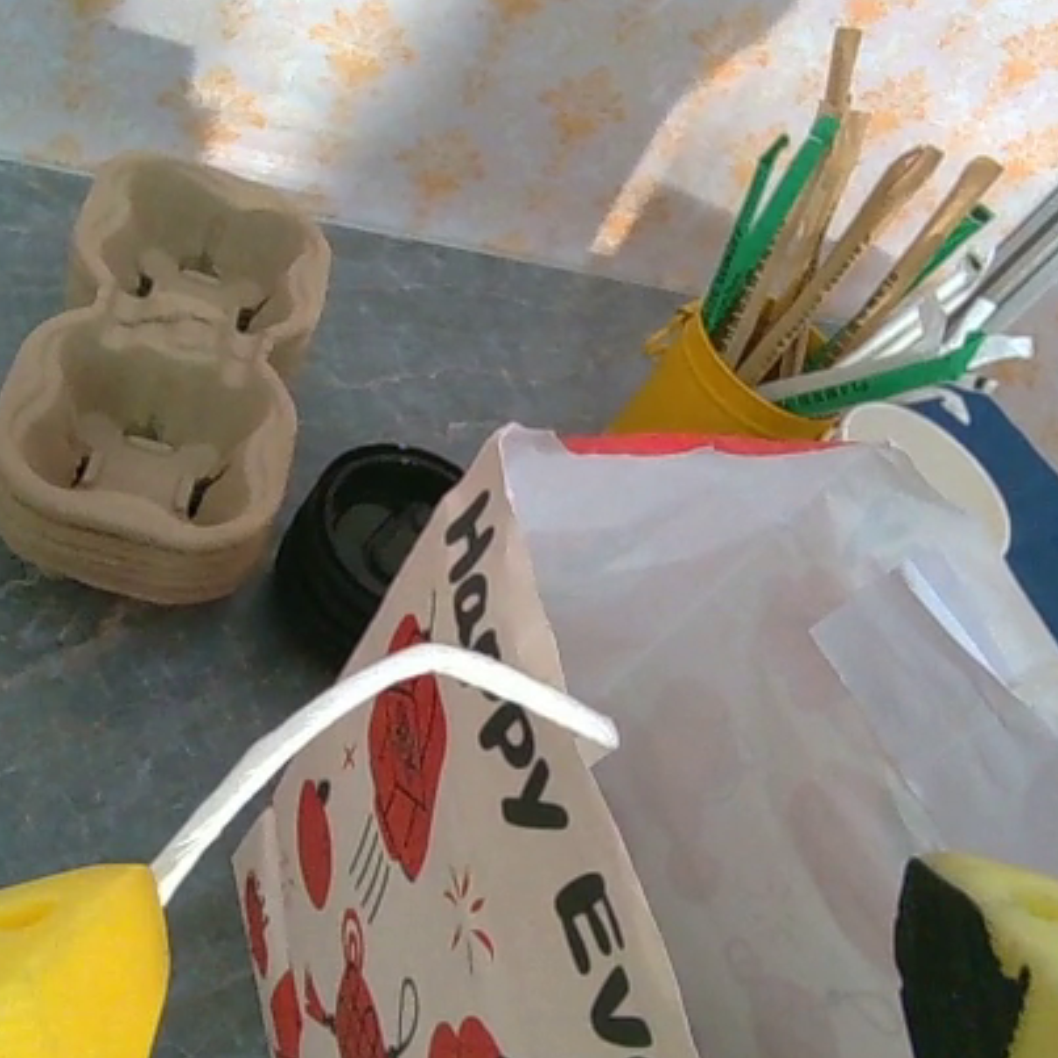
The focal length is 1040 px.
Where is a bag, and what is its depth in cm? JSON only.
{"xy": [825, 670], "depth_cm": 27.4}
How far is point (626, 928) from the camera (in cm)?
15.2
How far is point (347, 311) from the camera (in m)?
0.587
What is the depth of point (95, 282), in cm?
41.7
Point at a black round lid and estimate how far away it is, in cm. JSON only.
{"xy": [353, 534], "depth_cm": 43.6}
